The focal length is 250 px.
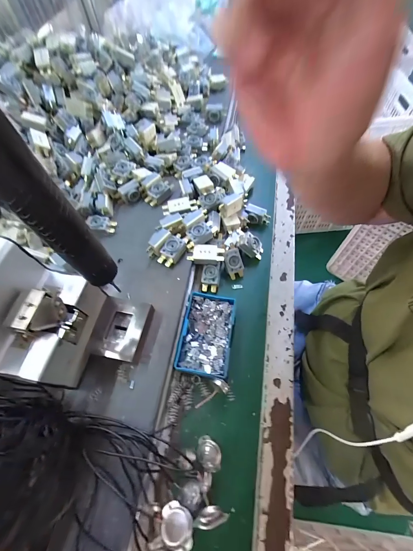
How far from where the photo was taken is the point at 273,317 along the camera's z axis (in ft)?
1.264

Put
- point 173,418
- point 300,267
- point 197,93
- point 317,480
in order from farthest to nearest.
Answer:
1. point 300,267
2. point 197,93
3. point 317,480
4. point 173,418

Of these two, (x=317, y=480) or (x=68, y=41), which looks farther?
(x=68, y=41)

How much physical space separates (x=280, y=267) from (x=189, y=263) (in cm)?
15.5

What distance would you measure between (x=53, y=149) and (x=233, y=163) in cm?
34.9

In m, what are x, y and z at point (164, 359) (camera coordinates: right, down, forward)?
(-0.057, 0.115, 0.342)

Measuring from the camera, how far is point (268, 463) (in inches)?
11.72

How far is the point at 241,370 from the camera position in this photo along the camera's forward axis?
1.161ft

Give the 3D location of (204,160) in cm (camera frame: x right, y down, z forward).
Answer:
(-0.4, -22.2, 48.3)

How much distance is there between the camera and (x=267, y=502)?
11.10 inches

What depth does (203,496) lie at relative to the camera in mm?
272

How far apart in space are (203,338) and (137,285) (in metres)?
0.130

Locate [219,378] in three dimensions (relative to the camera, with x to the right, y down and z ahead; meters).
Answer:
(0.017, 0.134, 0.324)

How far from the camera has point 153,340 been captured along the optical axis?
34.7cm

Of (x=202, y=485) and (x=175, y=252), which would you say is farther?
(x=175, y=252)

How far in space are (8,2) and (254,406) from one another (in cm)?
259.3

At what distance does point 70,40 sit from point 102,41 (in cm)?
6.4

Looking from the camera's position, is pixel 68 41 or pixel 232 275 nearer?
pixel 232 275

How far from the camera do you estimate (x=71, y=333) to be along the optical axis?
0.289 m

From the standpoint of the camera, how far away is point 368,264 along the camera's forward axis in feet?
3.385

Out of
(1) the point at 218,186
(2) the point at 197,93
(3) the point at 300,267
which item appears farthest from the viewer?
(3) the point at 300,267

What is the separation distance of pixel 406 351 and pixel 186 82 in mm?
687

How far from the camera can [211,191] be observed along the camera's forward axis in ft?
1.434
